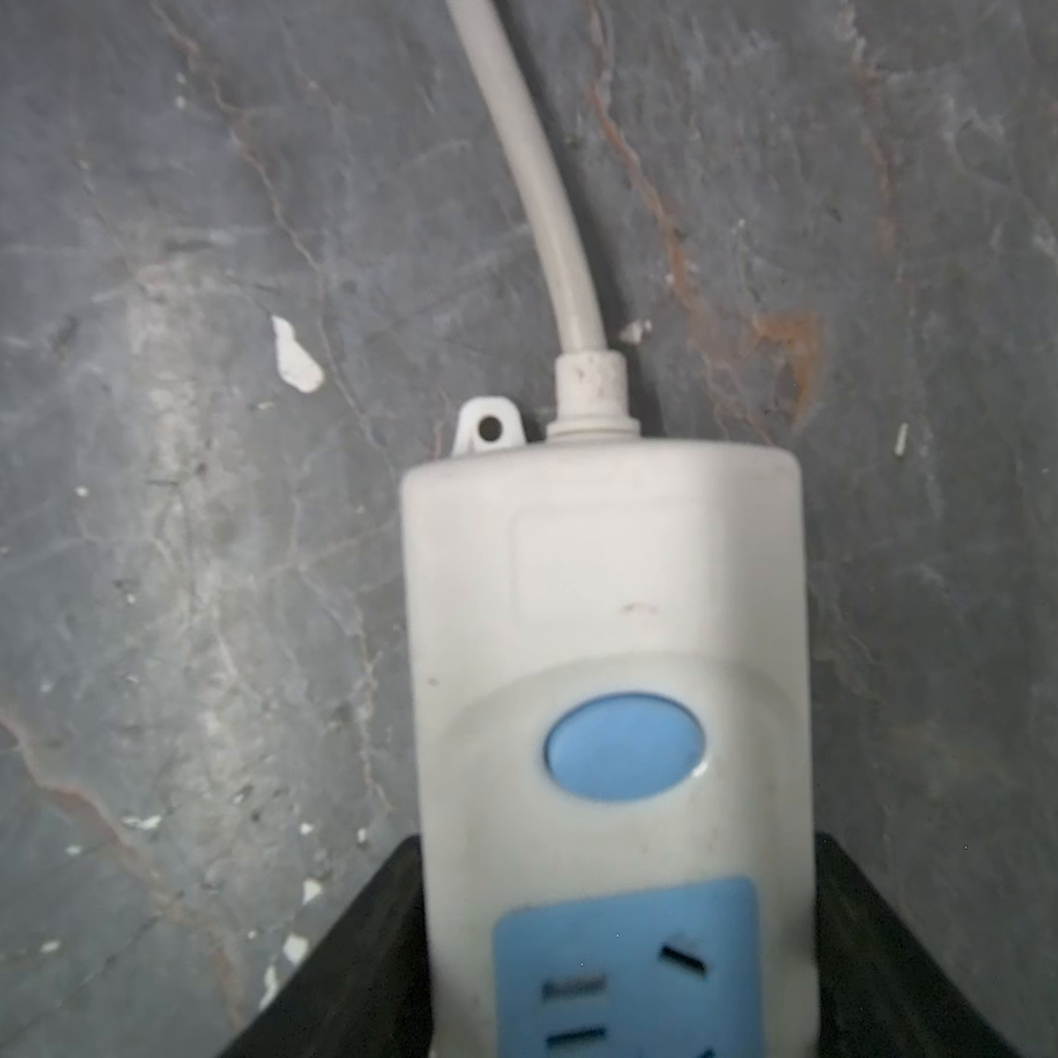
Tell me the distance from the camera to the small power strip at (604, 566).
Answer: Its depth is about 0.068 m.
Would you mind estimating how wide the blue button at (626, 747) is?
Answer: Best guess: 0.013 m.
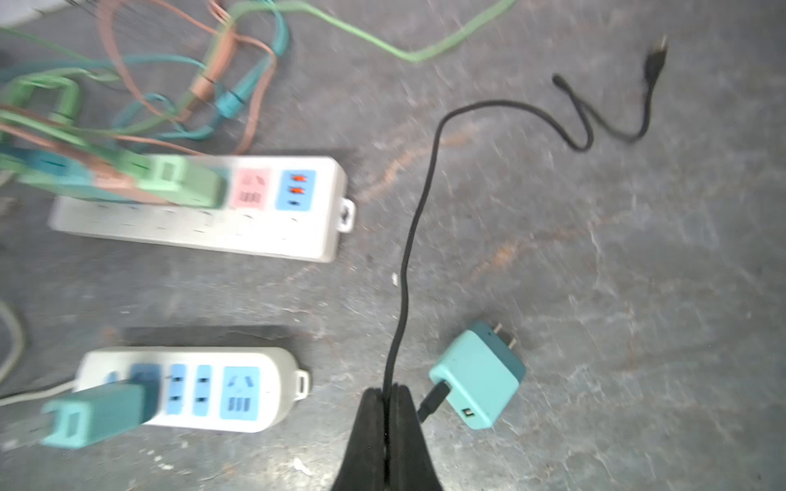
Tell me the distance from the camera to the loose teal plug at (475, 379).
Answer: Its depth is about 0.158 m.
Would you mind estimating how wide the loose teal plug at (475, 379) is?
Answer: Best guess: 0.050 m.
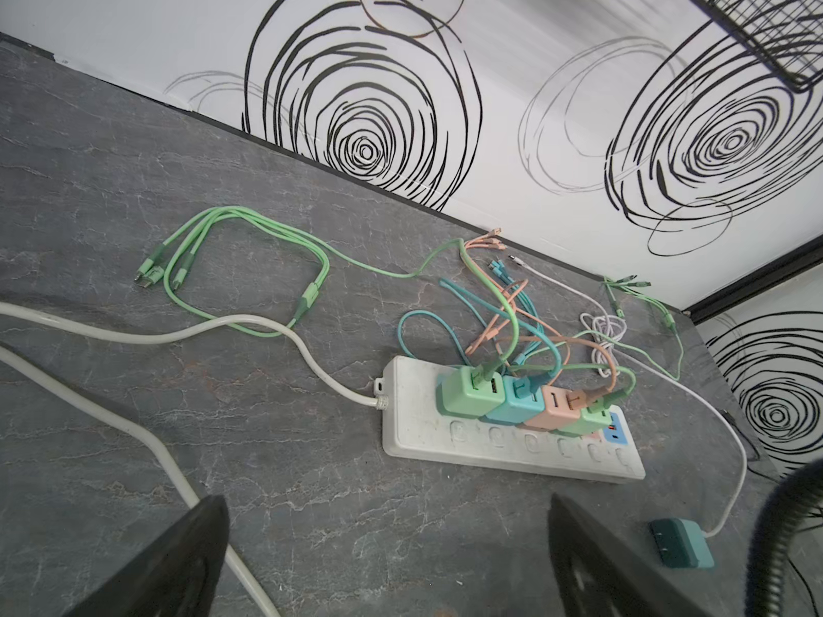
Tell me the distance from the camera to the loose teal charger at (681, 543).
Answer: Its depth is about 0.355 m.
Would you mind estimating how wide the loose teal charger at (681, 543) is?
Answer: Best guess: 0.053 m.
